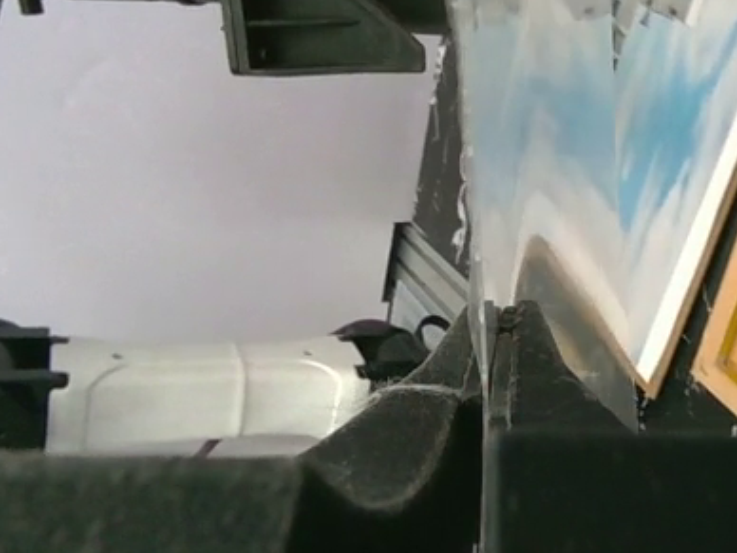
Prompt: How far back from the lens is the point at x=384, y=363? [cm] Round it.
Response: 60 cm from the camera.

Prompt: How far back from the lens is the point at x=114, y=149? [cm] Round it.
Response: 80 cm from the camera.

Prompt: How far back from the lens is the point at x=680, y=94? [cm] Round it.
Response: 48 cm from the camera.

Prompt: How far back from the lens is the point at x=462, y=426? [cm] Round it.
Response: 9 cm from the camera.

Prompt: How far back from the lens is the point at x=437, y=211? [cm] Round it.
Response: 84 cm from the camera.

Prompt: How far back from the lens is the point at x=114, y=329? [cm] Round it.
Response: 87 cm from the camera.

